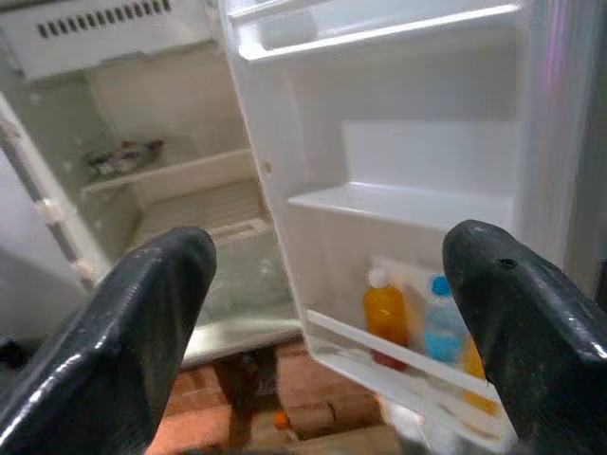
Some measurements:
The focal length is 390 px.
Q: How far off is the blue-capped bottle at (441, 322) from whoever took this picture?
A: 52.4 cm
B: 27.8 cm
A: A
Q: For the surface at (531, 184) and the orange bottle at (384, 312), which is farther from the camera?
A: the surface at (531, 184)
B: the orange bottle at (384, 312)
A: B
Q: For this image, determine the depth of the surface at (385, 152).
A: 83.1 cm
B: 50.4 cm
C: 30.6 cm
A: B
